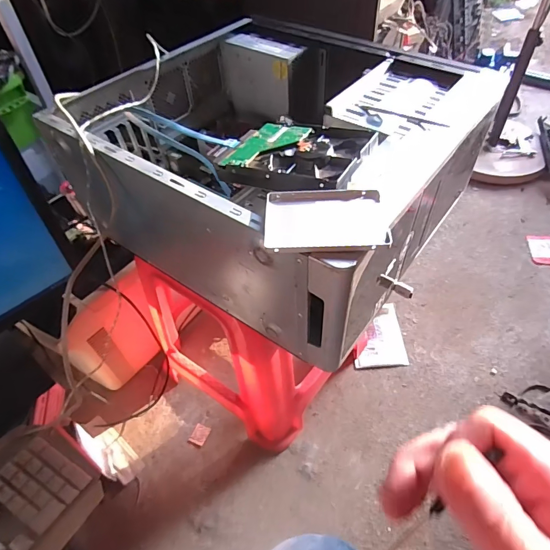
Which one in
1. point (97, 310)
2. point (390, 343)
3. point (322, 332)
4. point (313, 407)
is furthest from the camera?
point (390, 343)

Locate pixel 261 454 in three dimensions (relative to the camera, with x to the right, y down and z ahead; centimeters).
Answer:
(-2.7, 38.8, 80.3)

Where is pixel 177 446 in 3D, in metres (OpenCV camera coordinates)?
(-0.212, 0.379, 0.830)

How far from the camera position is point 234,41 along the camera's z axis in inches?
25.72

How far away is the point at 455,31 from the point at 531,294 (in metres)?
1.172

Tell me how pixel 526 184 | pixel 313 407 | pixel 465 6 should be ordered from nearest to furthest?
pixel 313 407
pixel 526 184
pixel 465 6

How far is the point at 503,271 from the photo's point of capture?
1.103 metres

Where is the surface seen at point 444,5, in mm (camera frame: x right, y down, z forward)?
(683, -1071, 1564)

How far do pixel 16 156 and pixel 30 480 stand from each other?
41.2 cm

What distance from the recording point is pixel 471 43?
5.183ft

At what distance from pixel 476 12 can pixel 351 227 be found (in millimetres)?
1734

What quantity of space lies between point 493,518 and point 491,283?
107.0 cm

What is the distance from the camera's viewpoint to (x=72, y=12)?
1253 mm

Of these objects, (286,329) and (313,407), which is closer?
(286,329)

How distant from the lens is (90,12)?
1295mm

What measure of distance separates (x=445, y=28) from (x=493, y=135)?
499mm

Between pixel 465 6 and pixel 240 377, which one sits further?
pixel 465 6

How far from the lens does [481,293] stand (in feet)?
3.447

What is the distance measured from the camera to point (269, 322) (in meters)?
0.435

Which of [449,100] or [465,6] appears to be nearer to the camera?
[449,100]

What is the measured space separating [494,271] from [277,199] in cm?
99.0

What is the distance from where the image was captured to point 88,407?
88.7cm

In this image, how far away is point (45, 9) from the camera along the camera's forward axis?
3.611ft
